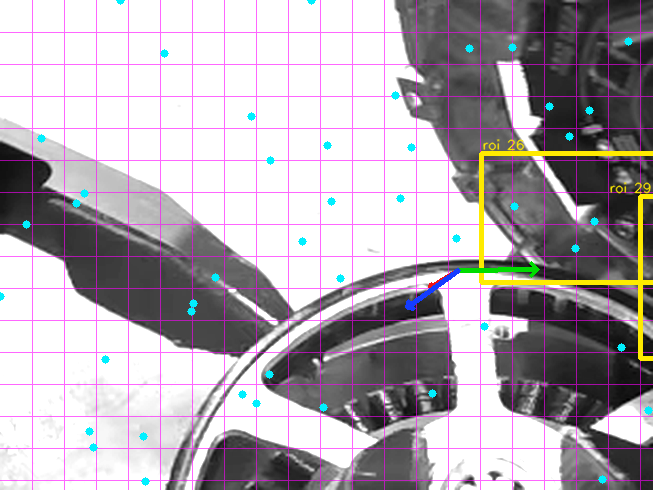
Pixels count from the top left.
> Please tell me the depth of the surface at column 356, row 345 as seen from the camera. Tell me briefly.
4.6 inches or so.
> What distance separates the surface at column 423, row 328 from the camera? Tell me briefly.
I'd estimate 4.6 inches.
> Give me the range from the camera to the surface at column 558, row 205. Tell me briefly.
Looks like 5.0 inches.
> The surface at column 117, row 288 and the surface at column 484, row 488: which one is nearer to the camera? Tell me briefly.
Looks like the surface at column 484, row 488.
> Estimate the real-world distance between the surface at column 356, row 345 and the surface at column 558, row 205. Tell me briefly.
I get 1.5 inches.
